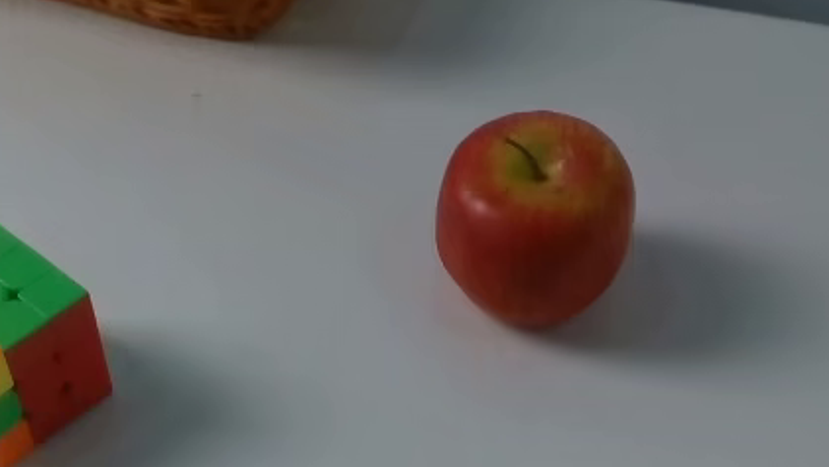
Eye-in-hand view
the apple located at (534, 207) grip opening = 75 mm
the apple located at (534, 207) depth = 446 mm
